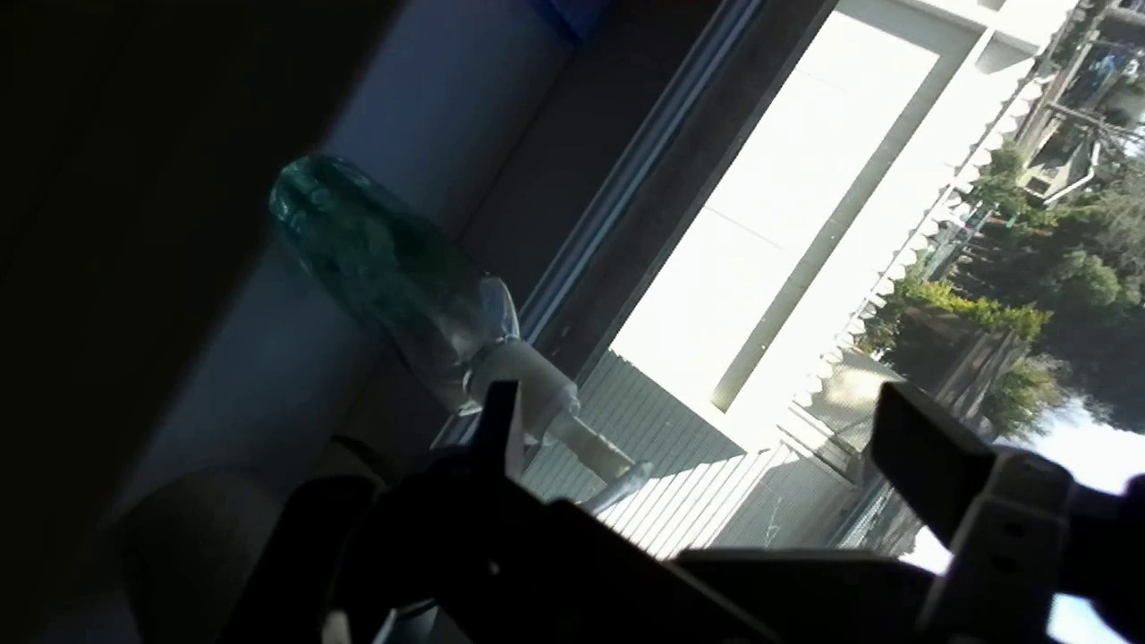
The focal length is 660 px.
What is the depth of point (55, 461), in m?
0.30
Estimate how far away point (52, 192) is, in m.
0.34
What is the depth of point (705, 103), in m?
0.34
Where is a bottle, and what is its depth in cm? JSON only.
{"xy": [399, 275], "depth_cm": 23.1}
